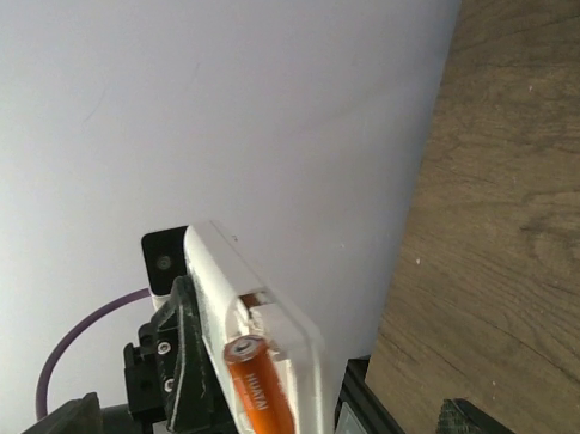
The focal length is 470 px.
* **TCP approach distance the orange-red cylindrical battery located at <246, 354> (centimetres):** 1.6
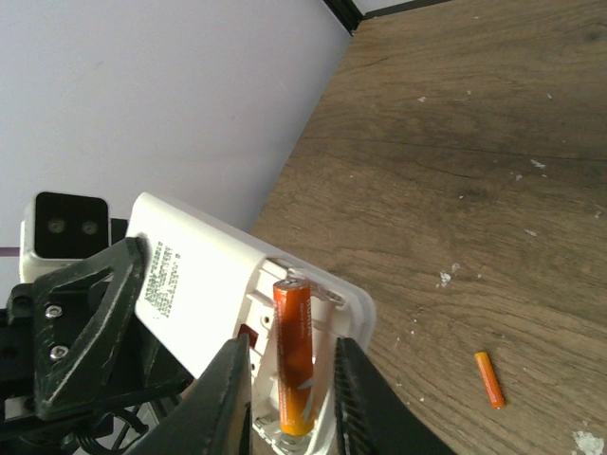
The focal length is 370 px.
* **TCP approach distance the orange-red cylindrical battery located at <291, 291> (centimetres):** 0.5
